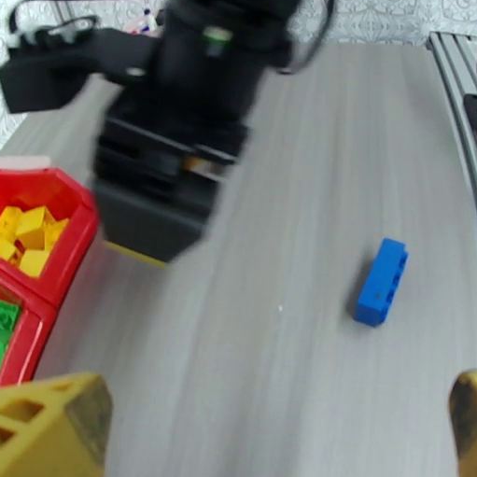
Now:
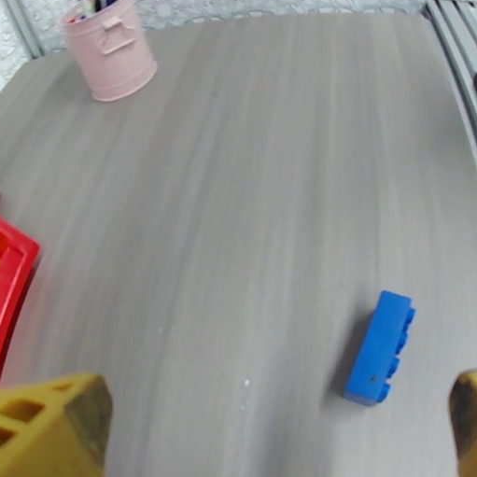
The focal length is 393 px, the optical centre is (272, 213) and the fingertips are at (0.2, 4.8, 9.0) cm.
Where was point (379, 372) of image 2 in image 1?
[381, 292]
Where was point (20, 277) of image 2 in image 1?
[89, 230]
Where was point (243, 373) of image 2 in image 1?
[277, 301]
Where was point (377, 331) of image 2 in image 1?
[380, 265]
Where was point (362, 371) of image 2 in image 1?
[369, 291]
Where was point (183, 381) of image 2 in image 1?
[229, 309]
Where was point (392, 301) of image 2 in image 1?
[391, 246]
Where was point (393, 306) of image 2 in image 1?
[392, 249]
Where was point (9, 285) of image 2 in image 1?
[80, 234]
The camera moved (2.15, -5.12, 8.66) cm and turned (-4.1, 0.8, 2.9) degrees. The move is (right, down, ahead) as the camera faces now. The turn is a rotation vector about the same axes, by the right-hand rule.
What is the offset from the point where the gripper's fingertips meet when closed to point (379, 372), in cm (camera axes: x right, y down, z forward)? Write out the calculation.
In image 1: (381, 292)
Lens distortion: too large to triangulate
Estimated depth ≈ 19.1 cm
Right of the camera ≈ 5.7 cm
Down from the camera ≈ 8.5 cm
From the fingertips = (right, down, depth) − fingertips = (5.7, 8.5, 19.1) − (0.2, 4.8, 9.0) = (5.5, 3.7, 10.1) cm
Would the fingertips close on that exact spot? no
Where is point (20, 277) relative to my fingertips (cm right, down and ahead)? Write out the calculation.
In image 1: (89, 230)
Lens distortion: too large to triangulate
Estimated depth ≈ 26.2 cm
Right of the camera ≈ -20.5 cm
Down from the camera ≈ 5.2 cm
From the fingertips = (right, down, depth) − fingertips = (-20.5, 5.2, 26.2) − (0.2, 4.8, 9.0) = (-20.7, 0.4, 17.2) cm
Would the fingertips close on that exact spot? no
